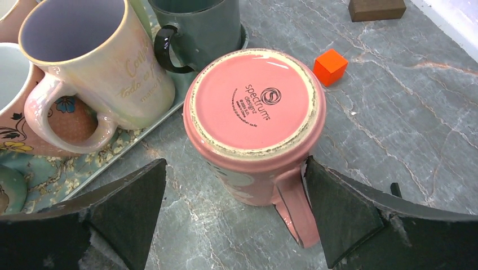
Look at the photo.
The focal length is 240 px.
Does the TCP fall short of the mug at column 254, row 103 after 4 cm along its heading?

no

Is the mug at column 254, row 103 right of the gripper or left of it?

I'd say right.

